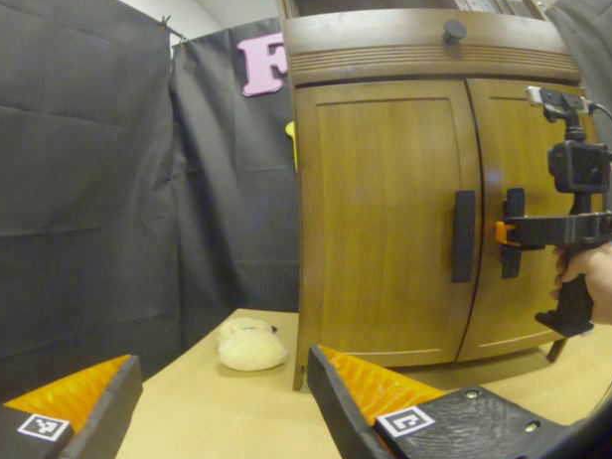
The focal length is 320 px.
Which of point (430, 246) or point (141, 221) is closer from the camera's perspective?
point (430, 246)

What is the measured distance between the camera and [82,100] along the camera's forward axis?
3.255 ft

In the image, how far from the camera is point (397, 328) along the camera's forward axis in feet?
1.847

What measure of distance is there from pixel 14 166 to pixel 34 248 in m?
0.351

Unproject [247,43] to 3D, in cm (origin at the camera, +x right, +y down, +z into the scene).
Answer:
(-27.0, -124.2, 156.1)

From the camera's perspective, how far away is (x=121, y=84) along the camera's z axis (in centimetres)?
120.8

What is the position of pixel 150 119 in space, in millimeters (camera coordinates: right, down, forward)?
(-788, -651, 1412)

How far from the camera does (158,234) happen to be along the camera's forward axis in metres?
1.430

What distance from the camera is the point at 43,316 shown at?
823mm

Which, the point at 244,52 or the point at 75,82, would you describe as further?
the point at 244,52

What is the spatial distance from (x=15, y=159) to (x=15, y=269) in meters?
0.453

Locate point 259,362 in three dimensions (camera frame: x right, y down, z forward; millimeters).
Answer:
(-92, 379, 734)

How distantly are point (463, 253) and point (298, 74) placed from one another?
46.9cm

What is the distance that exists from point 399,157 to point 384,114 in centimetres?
8.6

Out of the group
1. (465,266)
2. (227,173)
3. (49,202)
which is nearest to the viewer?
(465,266)

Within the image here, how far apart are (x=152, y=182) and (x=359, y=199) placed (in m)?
1.226

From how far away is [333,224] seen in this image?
21.46 inches

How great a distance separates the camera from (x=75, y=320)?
0.955 meters

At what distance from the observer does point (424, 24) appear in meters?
0.479

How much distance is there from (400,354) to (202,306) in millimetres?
1248

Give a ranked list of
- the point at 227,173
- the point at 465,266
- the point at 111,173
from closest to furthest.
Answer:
1. the point at 465,266
2. the point at 111,173
3. the point at 227,173

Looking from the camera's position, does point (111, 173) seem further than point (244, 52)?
No

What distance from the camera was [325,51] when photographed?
522 mm
